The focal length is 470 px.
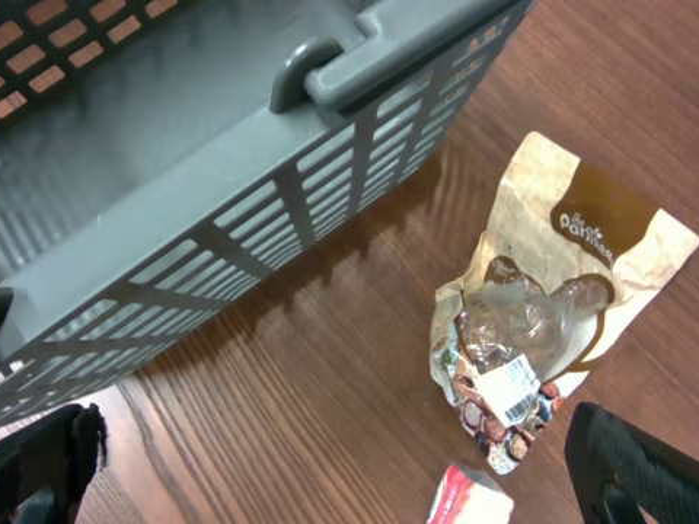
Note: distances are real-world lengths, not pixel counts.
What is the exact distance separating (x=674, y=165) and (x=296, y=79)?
40.4 centimetres

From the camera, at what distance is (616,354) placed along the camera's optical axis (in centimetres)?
36.4

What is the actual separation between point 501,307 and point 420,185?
0.120m

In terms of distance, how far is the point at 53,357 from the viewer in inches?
6.79

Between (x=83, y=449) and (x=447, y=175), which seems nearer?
(x=83, y=449)

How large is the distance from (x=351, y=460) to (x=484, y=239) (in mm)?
198

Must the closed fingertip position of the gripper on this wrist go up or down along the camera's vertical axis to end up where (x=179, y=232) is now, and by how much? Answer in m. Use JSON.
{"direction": "up", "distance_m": 0.041}

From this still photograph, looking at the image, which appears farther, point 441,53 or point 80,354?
point 80,354

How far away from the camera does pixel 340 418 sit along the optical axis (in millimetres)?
357

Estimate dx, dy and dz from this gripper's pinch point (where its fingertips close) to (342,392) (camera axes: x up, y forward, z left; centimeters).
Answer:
(-6.6, 26.5, 0.0)

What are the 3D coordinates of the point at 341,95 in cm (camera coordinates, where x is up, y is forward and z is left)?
(3.6, 10.3, 0.2)

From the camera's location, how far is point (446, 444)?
35.2cm

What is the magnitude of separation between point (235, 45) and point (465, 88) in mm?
238

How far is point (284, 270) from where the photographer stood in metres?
0.379

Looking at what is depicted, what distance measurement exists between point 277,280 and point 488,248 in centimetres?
16.9

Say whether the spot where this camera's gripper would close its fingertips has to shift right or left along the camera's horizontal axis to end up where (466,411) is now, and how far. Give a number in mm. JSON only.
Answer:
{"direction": "right", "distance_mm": 87}

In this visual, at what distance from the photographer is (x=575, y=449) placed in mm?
94

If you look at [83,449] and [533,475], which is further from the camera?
[533,475]

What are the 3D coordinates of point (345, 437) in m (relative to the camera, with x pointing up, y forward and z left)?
(-0.132, 0.354, 0.003)

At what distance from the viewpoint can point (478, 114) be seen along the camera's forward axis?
0.405m

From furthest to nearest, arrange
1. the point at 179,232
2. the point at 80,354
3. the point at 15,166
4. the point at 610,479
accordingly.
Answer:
the point at 15,166
the point at 80,354
the point at 179,232
the point at 610,479

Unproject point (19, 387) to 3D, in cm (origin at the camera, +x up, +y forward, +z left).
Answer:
(-5.0, 18.2, 13.2)

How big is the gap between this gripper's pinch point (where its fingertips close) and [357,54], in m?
0.080

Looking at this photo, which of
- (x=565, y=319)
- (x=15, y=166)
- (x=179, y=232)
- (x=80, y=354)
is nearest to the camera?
(x=179, y=232)

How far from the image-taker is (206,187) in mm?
107

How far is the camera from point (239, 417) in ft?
1.174

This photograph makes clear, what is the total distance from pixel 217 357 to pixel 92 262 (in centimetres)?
27.7
